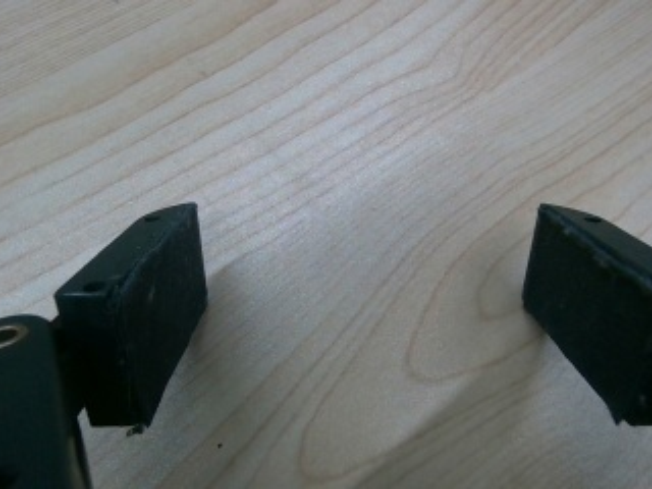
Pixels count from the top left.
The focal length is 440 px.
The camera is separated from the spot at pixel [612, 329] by 7 centimeters.
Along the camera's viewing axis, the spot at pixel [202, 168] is 12 centimeters out.
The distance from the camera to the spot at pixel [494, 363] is 9 centimeters.
